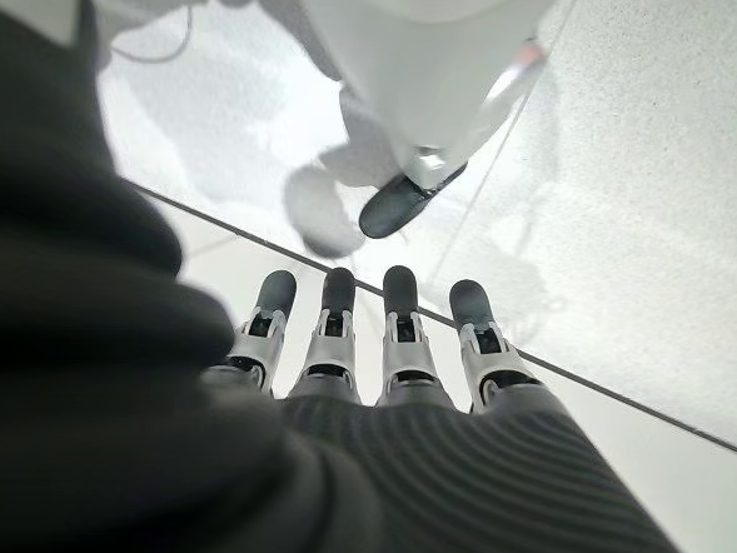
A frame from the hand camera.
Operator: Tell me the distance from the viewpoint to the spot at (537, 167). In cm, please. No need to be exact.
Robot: 55 cm
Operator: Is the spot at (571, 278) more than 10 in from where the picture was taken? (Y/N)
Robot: Y
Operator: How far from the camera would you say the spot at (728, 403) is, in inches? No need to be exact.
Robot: 24 in
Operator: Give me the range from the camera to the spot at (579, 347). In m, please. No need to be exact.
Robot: 0.61 m
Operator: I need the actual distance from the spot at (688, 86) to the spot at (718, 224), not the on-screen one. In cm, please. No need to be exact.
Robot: 19 cm
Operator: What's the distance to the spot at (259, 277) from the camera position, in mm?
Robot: 430 mm
